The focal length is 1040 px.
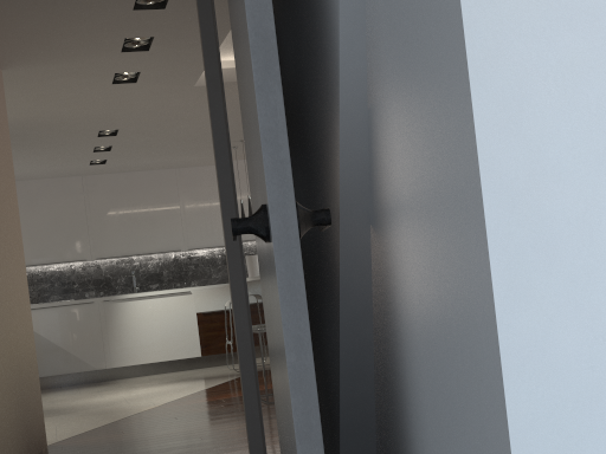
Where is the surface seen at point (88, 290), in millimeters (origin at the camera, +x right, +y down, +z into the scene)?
(-2672, 796, 13065)

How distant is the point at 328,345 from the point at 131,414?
6.49 meters

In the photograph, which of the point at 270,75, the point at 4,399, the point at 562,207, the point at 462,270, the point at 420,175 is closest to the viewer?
the point at 562,207

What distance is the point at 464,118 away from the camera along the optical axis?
1.00 m

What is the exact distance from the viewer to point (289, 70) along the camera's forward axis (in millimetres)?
2183

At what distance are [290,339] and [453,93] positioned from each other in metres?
0.60

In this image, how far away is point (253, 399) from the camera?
4.60 meters

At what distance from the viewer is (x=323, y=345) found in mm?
2115

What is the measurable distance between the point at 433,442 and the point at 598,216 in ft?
1.67

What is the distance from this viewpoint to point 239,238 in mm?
4655

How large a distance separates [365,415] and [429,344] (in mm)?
719

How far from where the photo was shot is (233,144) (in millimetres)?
4695

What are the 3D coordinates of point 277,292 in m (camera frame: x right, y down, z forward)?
(-0.04, 0.10, 1.57)

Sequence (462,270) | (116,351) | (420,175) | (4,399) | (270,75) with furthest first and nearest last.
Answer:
(116,351) > (4,399) > (270,75) > (420,175) > (462,270)

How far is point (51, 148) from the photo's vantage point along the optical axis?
1049cm

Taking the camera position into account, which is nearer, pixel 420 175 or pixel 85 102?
pixel 420 175

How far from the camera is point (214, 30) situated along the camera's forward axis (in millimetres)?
4706

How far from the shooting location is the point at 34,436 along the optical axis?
21.4 ft

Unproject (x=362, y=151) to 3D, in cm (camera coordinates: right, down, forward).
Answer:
(10, -12, 170)

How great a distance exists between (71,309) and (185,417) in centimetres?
511

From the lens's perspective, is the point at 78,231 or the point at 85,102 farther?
the point at 78,231

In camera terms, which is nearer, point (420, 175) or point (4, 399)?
point (420, 175)

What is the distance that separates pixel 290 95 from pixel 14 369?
445 cm
